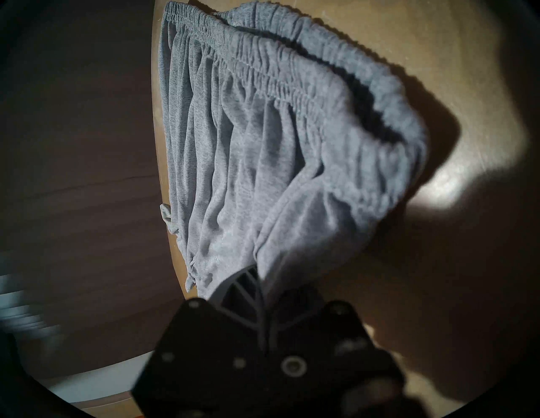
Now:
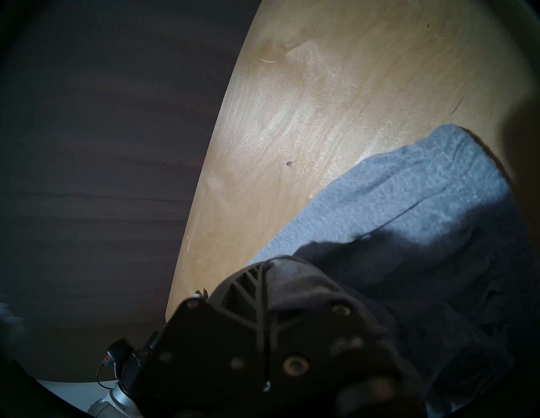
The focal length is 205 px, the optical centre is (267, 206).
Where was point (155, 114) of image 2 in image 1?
[126, 97]
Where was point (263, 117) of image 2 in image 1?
hidden
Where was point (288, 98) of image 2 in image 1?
hidden
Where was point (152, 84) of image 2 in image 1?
[117, 73]
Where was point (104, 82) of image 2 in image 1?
[80, 83]
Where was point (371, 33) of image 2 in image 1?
out of view
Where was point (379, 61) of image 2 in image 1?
out of view
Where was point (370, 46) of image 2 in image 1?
out of view
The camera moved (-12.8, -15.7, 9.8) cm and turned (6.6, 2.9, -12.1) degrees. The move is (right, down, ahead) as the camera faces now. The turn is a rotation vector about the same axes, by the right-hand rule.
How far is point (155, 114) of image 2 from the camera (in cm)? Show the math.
Same point in image 1: (126, 97)
Lens distortion: too large to triangulate
Estimated depth ≈ 72.3 cm
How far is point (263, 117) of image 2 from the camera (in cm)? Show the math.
Same point in image 1: hidden, so can't triangulate
Estimated depth ≈ 20.3 cm
